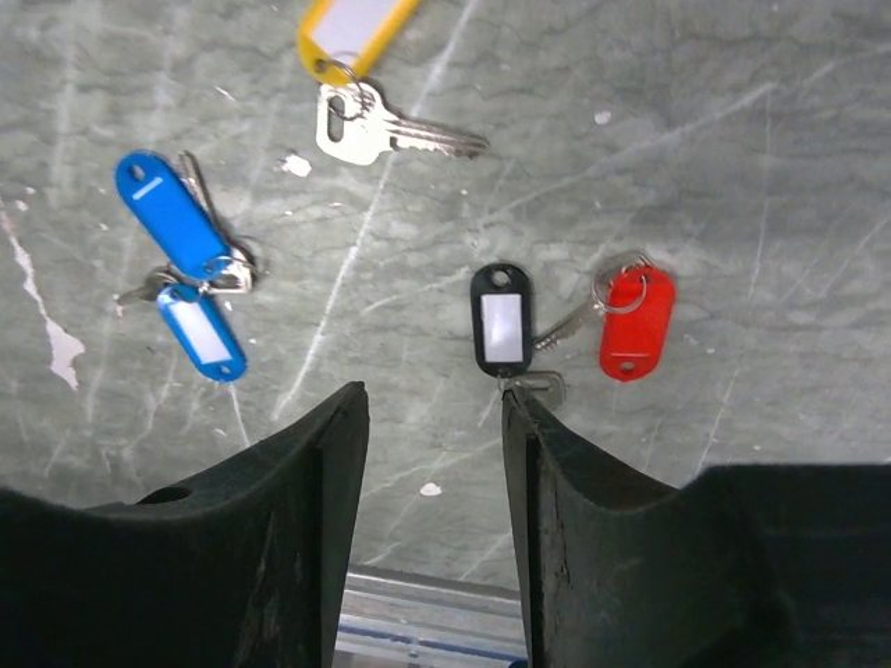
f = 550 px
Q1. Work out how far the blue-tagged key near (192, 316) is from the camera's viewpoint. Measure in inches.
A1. 8.5 inches

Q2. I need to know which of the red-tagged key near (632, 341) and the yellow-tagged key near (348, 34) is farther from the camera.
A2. the red-tagged key

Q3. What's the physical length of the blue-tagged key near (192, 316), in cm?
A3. 4.7 centimetres

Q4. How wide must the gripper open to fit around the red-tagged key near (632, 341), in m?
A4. 0.022 metres

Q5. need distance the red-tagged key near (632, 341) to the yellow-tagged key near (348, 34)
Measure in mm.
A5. 137 millimetres

